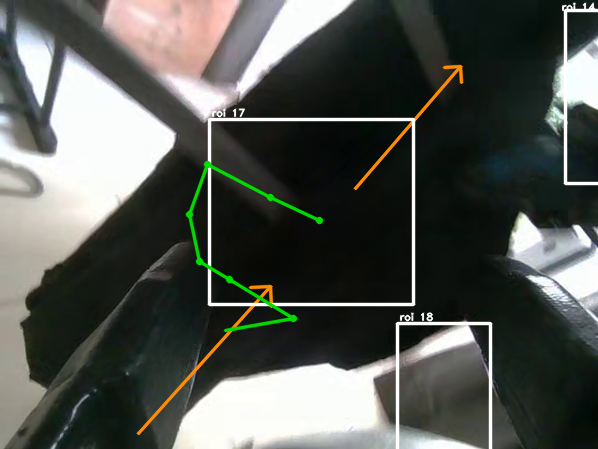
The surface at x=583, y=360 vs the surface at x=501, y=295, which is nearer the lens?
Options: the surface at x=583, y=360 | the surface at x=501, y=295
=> the surface at x=583, y=360
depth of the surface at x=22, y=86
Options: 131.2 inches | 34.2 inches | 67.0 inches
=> 34.2 inches
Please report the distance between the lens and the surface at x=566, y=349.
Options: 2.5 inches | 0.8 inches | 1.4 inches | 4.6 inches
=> 2.5 inches
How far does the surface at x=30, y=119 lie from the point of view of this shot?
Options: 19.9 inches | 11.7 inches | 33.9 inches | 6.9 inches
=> 33.9 inches
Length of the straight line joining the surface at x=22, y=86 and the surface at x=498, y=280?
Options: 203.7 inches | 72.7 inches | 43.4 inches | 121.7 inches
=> 43.4 inches
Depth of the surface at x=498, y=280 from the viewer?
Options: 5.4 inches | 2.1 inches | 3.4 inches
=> 3.4 inches
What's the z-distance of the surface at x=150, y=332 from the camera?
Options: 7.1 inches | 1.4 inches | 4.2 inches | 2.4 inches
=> 2.4 inches
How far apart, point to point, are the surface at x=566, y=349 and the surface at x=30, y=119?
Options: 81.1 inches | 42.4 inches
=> 42.4 inches
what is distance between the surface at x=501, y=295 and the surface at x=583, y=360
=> 0.9 inches
